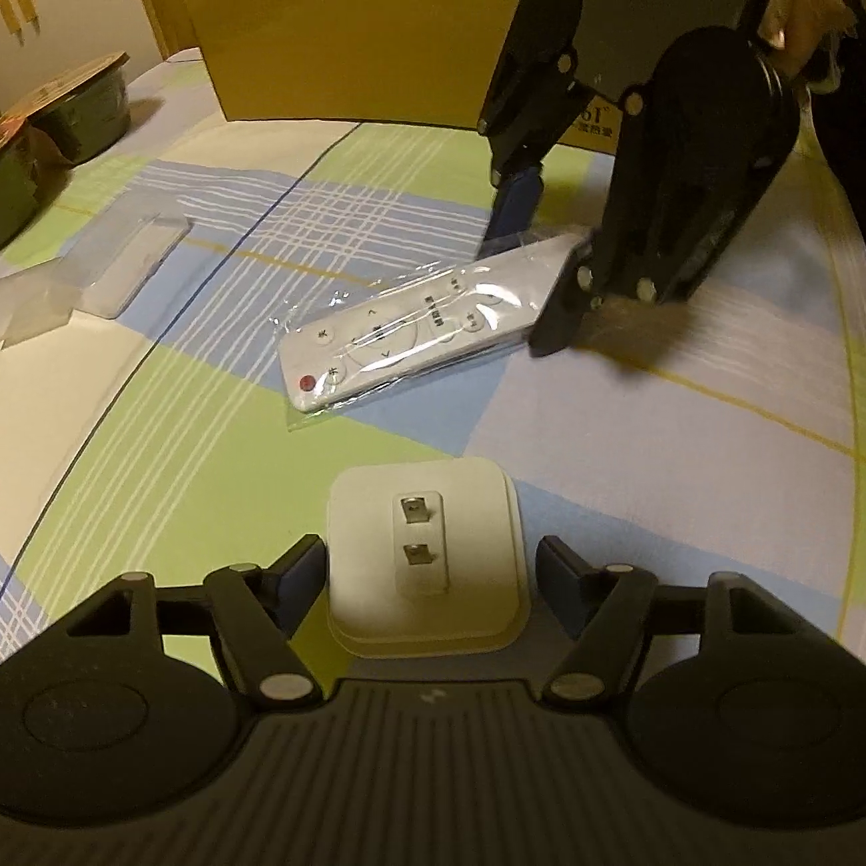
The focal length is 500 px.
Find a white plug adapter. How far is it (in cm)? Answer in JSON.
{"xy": [422, 599], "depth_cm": 12.8}
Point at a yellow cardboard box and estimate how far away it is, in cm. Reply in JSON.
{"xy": [375, 60], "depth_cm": 26.5}
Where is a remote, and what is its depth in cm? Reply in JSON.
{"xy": [402, 332], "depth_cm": 20.5}
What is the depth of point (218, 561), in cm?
16.7
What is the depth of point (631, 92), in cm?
12.0
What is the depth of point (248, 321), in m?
0.222
